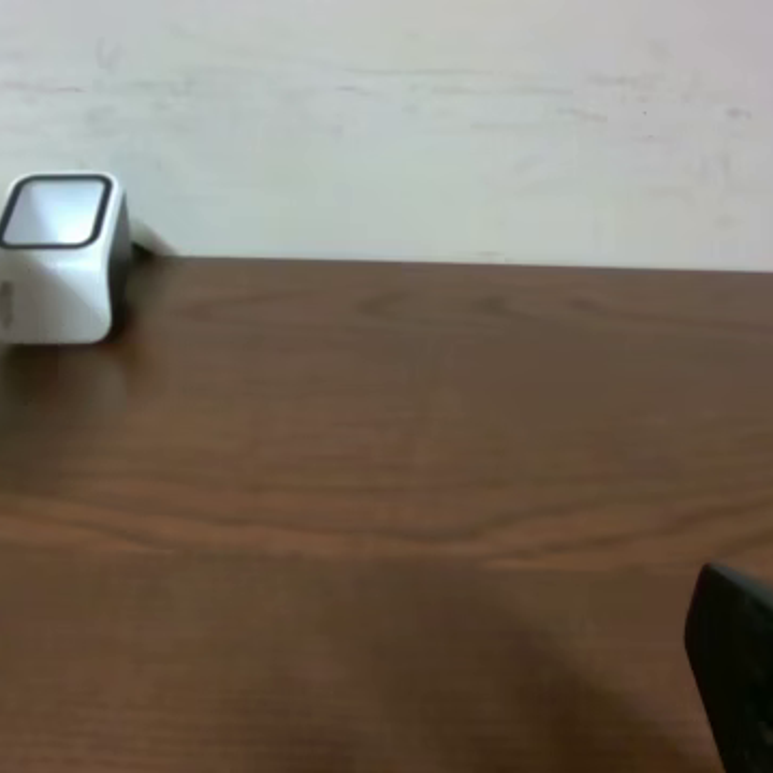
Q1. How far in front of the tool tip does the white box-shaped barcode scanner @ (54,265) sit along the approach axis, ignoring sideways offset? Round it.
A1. It's 37 cm.

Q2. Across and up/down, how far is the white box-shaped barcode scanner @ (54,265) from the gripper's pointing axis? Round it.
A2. The gripper should go 18 cm to the left and 5 cm down.

